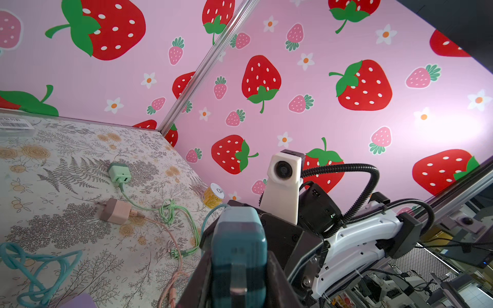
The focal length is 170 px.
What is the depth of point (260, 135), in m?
0.759
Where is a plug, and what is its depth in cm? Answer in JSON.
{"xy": [119, 171], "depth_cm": 44.5}
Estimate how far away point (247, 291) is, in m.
0.081
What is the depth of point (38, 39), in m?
0.369
